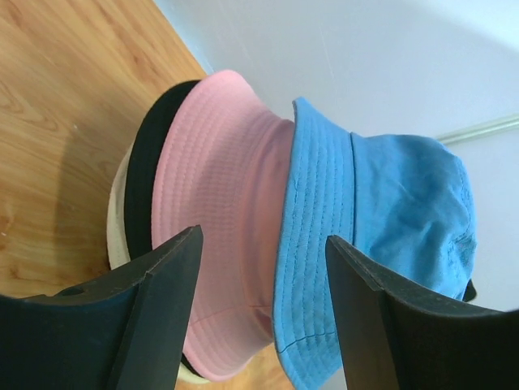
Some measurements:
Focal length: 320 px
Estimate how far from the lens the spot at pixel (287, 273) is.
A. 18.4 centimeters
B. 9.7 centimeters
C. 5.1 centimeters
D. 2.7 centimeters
A
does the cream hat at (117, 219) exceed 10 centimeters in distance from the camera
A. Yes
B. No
A
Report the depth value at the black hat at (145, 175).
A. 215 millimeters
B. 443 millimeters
A
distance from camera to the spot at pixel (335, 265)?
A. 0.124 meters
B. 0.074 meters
A
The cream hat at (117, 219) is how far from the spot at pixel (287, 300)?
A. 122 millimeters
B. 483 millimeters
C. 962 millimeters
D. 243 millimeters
A
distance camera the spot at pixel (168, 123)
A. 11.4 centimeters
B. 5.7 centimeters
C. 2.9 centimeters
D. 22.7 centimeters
D
